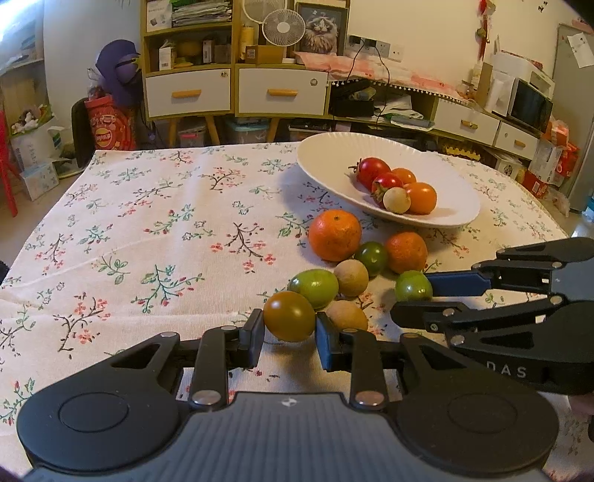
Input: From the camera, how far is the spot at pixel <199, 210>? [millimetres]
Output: Its depth is about 261mm.
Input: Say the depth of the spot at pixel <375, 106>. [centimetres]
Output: The depth is 108cm.
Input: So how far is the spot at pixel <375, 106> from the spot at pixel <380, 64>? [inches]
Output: Roughly 9in.
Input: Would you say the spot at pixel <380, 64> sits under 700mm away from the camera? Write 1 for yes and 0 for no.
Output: 0
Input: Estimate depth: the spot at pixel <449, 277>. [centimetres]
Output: Around 17cm.
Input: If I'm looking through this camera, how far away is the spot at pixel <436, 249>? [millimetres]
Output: It's roughly 240mm from the lens.
